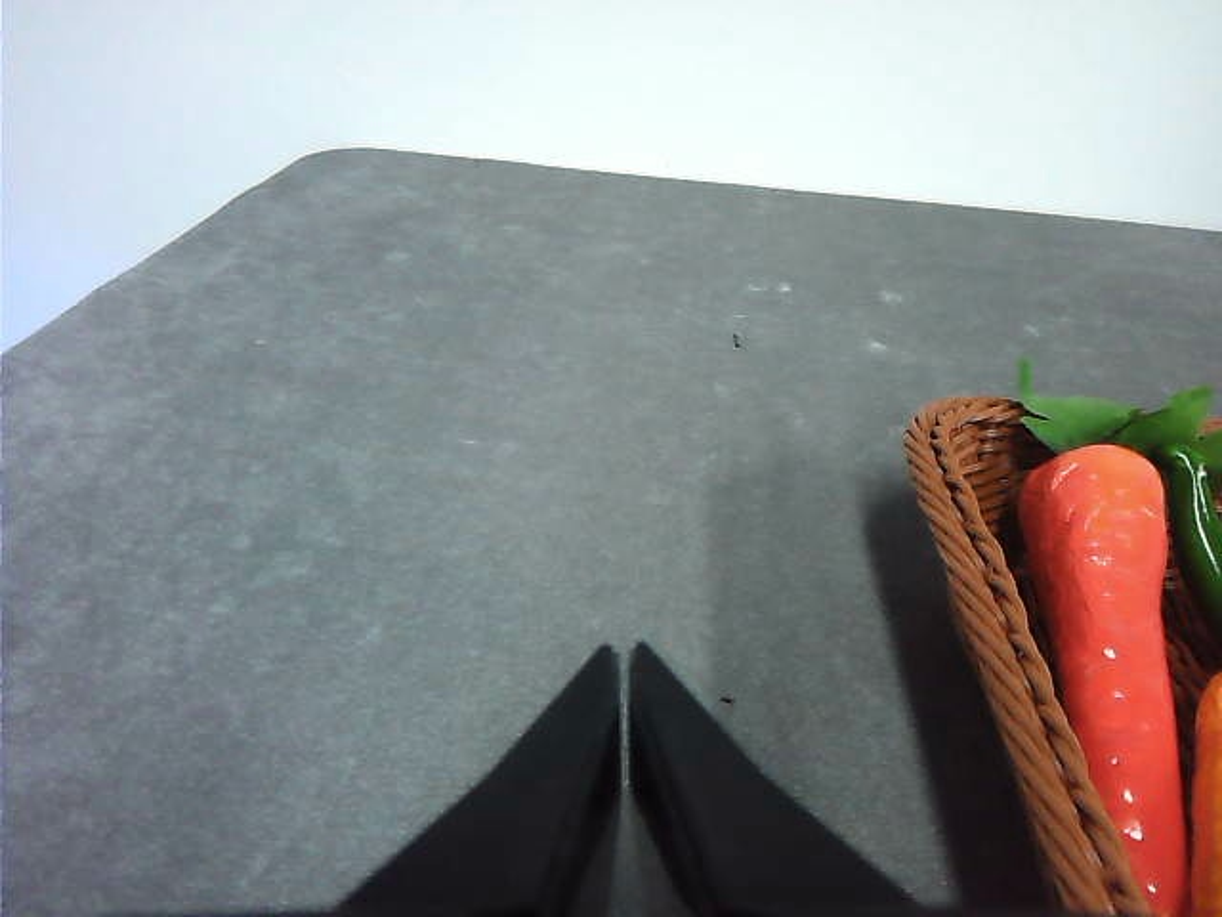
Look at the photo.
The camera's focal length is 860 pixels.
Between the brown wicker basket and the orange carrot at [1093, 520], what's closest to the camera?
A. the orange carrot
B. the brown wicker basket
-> A. the orange carrot
